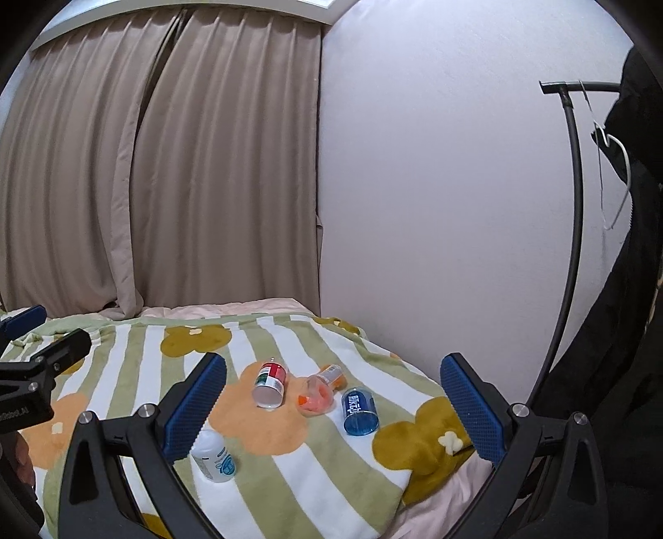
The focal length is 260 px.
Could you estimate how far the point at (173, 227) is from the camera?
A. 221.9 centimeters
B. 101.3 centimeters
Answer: B
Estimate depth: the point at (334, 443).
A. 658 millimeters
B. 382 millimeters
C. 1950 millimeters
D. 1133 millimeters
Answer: B
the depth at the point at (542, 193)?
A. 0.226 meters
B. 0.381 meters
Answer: B
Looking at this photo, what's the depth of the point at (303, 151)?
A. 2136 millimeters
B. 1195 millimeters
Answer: B
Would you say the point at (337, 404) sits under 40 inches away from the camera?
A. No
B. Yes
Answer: B
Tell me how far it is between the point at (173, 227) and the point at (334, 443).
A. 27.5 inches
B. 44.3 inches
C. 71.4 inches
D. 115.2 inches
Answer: B
